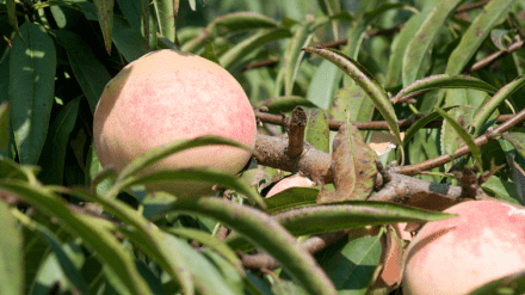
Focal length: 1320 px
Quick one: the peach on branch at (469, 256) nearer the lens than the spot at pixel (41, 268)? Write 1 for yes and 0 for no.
0
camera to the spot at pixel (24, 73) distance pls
65.8 centimeters
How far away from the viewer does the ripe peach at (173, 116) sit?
61.3 centimeters
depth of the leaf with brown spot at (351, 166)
59.2 centimeters
